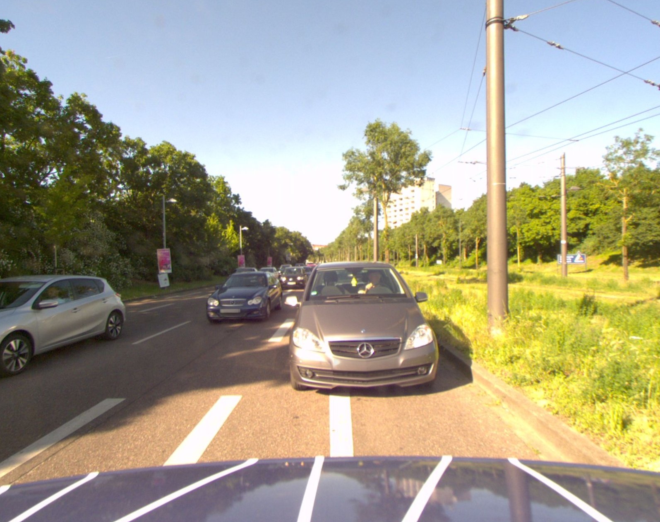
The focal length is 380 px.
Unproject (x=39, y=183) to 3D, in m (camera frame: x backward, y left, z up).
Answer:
(-19.81, 15.65, 4.13)

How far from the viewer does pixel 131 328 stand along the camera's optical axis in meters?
10.6

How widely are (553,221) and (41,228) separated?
169 feet

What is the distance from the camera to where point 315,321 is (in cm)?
468

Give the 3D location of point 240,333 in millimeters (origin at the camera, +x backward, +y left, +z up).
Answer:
(-9356, 2284, -1826)

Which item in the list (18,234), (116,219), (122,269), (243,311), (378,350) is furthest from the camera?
(116,219)

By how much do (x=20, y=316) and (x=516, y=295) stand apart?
450 inches

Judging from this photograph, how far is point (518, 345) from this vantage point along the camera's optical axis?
5.80 metres

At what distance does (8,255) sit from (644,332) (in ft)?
74.3

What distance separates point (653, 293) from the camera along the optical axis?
15.3 metres

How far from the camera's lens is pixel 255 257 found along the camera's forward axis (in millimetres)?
69865

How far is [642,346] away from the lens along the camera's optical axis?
18.6ft

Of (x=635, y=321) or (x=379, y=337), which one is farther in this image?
(x=635, y=321)

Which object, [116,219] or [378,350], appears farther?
[116,219]

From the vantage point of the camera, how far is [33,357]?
5996mm

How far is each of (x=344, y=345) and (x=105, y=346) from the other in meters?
6.62

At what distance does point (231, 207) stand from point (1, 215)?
127ft

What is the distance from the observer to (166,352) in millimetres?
7514

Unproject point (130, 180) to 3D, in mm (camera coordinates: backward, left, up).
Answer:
(-26047, 14040, 5643)

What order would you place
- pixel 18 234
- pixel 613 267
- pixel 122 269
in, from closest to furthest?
pixel 18 234 < pixel 122 269 < pixel 613 267

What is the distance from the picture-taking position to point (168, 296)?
2275 centimetres

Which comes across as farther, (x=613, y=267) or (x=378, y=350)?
(x=613, y=267)

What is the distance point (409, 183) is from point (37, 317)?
1461cm
